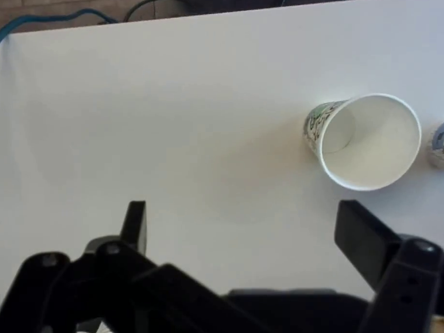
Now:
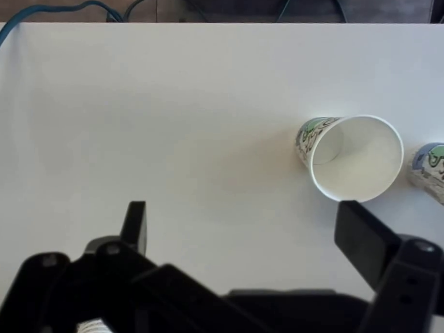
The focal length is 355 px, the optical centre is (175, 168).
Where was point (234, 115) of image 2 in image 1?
[236, 108]
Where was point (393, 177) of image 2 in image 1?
[412, 158]
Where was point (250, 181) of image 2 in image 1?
[259, 176]
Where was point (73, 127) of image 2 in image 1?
[71, 135]
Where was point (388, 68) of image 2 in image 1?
[396, 44]
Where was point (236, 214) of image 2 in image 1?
[247, 212]
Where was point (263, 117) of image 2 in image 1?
[267, 108]
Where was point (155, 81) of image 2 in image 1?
[151, 81]
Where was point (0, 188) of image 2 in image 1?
[4, 203]
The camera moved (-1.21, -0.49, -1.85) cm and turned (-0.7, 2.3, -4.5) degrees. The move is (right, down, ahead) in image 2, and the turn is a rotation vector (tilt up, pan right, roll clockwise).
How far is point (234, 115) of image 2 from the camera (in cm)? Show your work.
Same point in image 1: (236, 108)
Lens distortion: small
Without the rotation = (236, 108) rotated by (0.7, -2.3, 4.5) degrees = (226, 108)
Disparity in x = 226 − 234 = -8 px, too small to triangulate
Depth by eye ≈ 44.6 cm
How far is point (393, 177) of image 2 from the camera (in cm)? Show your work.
Same point in image 1: (412, 158)
Lens distortion: small
Without the rotation = (412, 158) rotated by (0.7, -2.3, 4.5) degrees = (392, 172)
Disparity in y = 172 − 177 = -5 px, too small to triangulate
Depth by eye ≈ 34.5 cm
